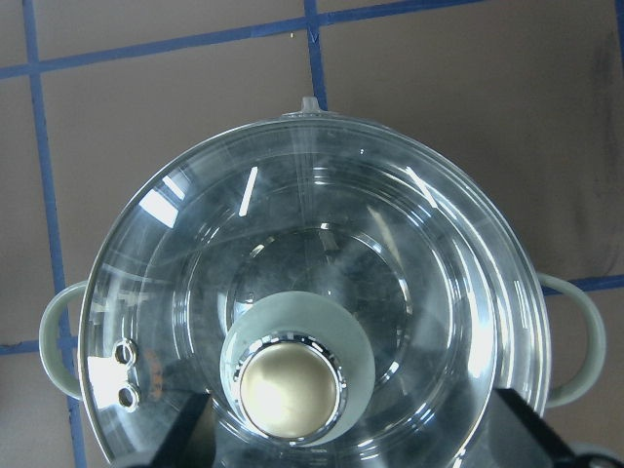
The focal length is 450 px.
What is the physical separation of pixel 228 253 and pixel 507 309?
0.572 ft

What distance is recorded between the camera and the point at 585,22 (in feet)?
1.152

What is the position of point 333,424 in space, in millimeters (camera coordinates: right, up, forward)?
(6, -74, 172)

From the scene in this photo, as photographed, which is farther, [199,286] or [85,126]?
[85,126]

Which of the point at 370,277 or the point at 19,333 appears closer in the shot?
the point at 370,277

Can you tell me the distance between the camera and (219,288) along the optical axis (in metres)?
0.307

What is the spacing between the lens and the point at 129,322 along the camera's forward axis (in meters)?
0.257

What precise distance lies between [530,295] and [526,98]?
0.659 feet

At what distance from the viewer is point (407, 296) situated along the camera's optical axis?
0.303 meters

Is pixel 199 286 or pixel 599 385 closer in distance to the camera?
pixel 199 286

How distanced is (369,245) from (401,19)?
0.192 meters

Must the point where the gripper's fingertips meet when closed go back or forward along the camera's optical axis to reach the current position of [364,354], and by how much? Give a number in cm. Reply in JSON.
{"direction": "forward", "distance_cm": 3.1}

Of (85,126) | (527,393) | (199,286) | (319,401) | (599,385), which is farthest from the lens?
(85,126)

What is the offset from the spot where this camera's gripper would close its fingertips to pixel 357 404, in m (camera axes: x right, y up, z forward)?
(0.005, -0.011, 0.026)

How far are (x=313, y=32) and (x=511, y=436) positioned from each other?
331 millimetres

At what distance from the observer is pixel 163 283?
27.4 centimetres

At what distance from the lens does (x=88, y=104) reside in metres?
0.382

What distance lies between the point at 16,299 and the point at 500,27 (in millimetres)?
464

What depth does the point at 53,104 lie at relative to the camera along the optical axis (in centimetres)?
38.5

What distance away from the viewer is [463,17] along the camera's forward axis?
35.8 centimetres

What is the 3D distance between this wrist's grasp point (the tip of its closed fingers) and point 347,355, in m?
0.023

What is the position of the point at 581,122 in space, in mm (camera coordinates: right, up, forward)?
(206, 85, 351)

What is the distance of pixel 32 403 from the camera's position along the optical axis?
1.270ft

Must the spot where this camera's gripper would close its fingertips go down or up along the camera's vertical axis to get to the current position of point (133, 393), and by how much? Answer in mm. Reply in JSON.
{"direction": "down", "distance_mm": 31}

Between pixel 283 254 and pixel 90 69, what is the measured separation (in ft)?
0.780

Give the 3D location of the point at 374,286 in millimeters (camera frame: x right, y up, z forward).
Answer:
(40, -38, 314)

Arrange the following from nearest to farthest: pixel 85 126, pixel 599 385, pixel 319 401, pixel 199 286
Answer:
1. pixel 319 401
2. pixel 199 286
3. pixel 599 385
4. pixel 85 126
